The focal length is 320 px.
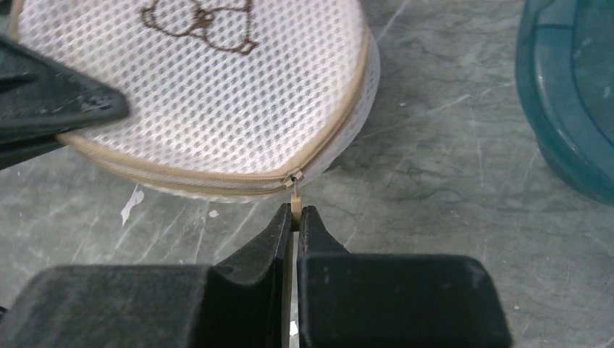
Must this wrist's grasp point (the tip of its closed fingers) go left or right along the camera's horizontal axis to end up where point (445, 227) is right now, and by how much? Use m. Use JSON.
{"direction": "right", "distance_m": 0.095}

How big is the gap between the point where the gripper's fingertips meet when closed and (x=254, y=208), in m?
0.106

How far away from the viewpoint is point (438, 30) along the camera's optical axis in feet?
0.799

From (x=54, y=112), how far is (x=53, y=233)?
0.226m

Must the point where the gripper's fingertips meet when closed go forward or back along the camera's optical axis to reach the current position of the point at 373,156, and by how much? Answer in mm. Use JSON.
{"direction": "forward", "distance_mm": 84}

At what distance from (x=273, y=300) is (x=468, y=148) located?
0.202 metres

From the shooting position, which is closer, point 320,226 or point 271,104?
point 320,226

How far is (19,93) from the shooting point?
0.128 metres

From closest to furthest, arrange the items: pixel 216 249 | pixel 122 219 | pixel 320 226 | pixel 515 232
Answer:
pixel 320 226 < pixel 515 232 < pixel 216 249 < pixel 122 219

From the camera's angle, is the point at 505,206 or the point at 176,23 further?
the point at 505,206

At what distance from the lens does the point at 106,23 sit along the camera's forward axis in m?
0.144

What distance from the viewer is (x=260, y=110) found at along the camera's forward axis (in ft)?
0.461

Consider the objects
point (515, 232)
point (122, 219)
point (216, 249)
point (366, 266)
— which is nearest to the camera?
point (366, 266)

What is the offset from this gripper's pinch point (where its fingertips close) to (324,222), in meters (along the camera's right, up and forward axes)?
(0.014, -0.018, 0.081)

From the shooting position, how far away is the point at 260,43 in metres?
0.146

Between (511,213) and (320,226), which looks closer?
(320,226)

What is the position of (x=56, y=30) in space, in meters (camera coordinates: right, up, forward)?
(-0.117, 0.065, 0.141)

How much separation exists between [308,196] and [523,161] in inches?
5.87

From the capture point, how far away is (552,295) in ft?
0.612

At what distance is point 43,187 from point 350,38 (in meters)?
0.336

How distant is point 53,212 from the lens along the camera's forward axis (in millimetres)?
297

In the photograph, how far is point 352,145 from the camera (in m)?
0.239

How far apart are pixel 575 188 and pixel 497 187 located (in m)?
0.045

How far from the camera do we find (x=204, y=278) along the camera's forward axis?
0.033 meters

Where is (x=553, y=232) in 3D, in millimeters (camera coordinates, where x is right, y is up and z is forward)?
(150, -37, 194)

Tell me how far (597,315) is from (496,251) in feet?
0.197

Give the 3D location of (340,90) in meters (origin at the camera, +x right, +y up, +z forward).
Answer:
(0.013, 0.037, 0.141)
